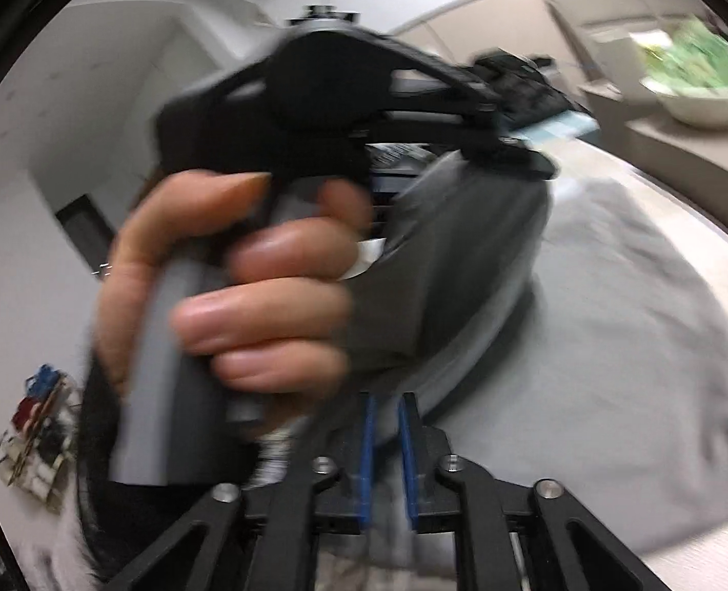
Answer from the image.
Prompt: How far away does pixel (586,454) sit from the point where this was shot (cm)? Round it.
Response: 10

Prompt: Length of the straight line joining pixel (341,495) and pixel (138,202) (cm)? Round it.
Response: 345

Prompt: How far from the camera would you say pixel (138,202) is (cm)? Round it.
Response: 244

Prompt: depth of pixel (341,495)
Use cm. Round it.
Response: 7

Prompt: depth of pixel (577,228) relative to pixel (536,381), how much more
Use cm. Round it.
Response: 7

